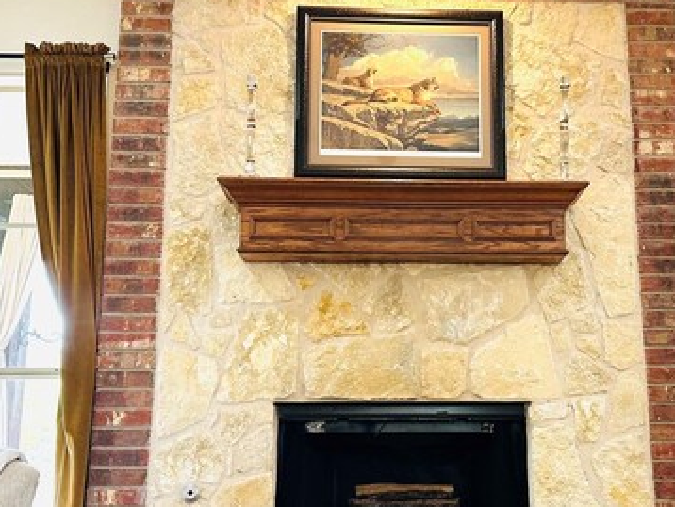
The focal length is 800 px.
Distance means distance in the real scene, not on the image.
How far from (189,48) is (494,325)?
1758 mm

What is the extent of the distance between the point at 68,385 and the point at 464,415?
1545mm

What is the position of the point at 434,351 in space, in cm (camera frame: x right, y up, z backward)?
(39, -39, -315)

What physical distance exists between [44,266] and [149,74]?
0.92 m

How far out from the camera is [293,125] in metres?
3.43

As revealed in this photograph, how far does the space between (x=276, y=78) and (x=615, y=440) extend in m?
2.06

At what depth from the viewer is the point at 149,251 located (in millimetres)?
3314

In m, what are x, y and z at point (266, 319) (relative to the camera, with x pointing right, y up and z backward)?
(-0.28, -0.27, -3.22)

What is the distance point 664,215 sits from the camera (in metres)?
3.23

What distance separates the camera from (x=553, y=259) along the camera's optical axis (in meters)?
3.12

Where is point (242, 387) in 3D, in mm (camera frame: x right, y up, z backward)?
(-371, -530, -3158)

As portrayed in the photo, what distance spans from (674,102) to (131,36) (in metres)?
2.35

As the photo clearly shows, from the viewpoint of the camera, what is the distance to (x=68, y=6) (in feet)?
12.2

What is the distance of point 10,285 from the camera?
11.6 feet

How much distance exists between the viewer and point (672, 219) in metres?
3.23

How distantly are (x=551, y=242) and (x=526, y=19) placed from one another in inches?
41.9

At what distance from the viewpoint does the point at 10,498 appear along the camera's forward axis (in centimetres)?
248

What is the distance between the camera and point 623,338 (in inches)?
123
